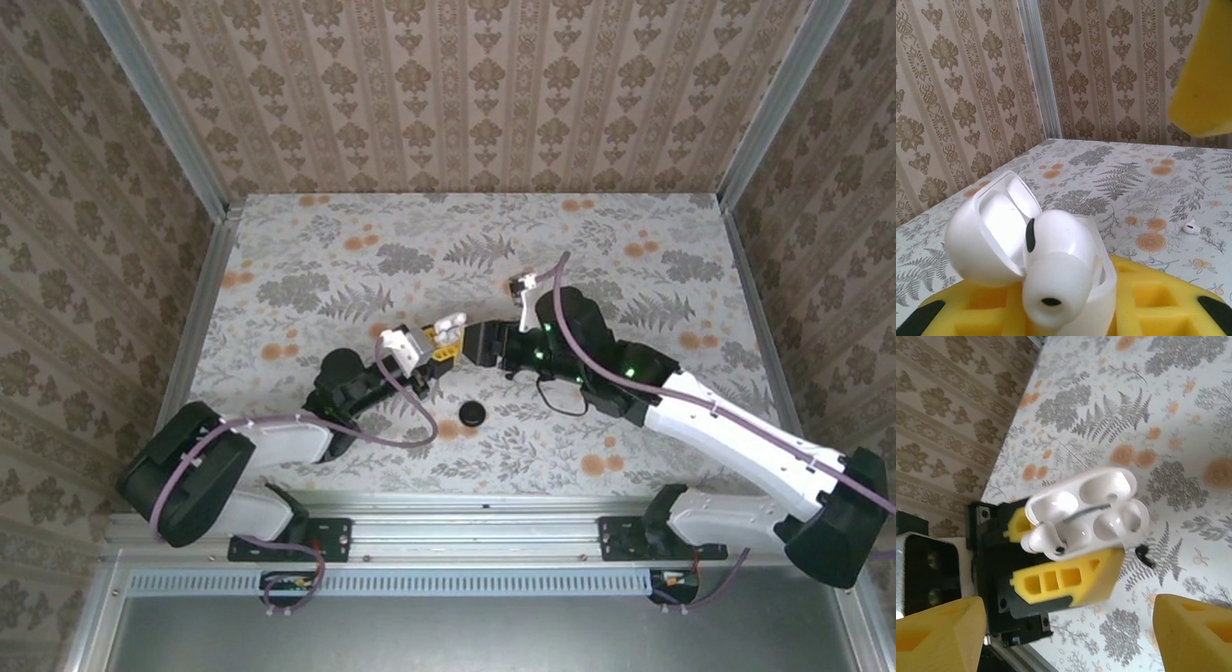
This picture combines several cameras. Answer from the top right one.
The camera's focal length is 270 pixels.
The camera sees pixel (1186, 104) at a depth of 4.0 inches.
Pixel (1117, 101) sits 29.3 inches from the camera.
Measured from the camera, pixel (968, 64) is 25.2 inches away.
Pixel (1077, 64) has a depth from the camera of 30.1 inches.
